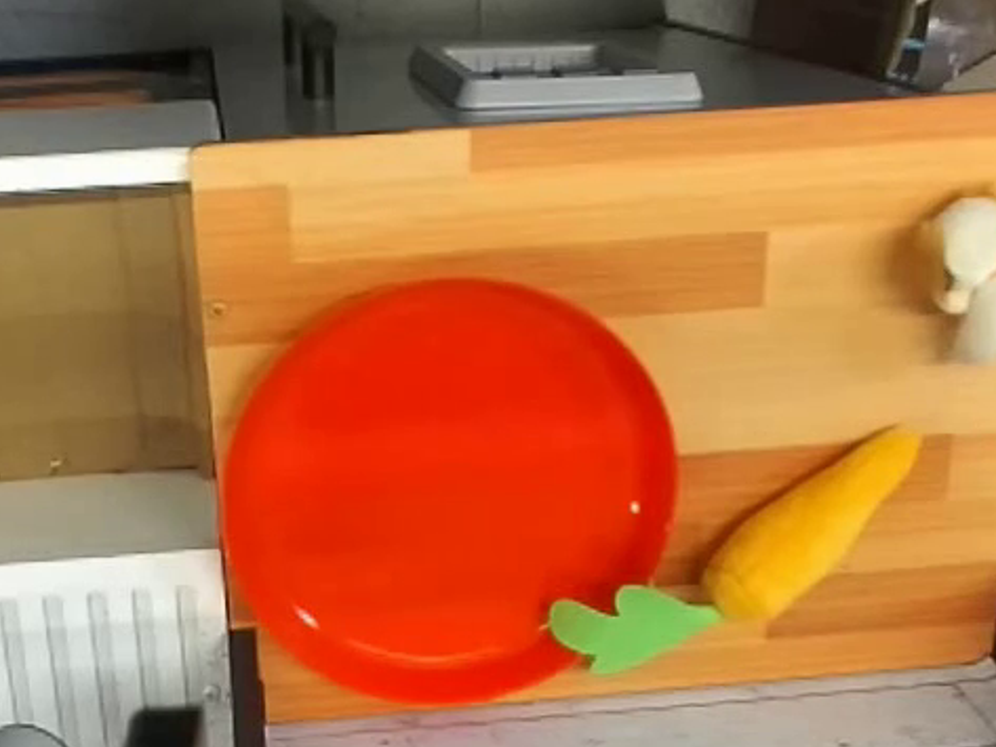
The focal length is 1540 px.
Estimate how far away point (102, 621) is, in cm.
66.2
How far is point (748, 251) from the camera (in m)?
0.61
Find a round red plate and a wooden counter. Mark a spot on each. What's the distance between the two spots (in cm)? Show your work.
Round red plate: pixel (443, 493), depth: about 63.7 cm
Wooden counter: pixel (580, 184), depth: about 59.2 cm
Gap across the image: about 12.6 cm
Depth gap = 63.7 - 59.2 = 4.5 cm
Total distance = sqrt(gap across the image^2 + depth gap^2) = sqrt(12.6^2 + 4.5^2) = 13.4 cm
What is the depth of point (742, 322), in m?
0.62
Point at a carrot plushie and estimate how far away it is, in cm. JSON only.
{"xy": [815, 525], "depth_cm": 64.1}
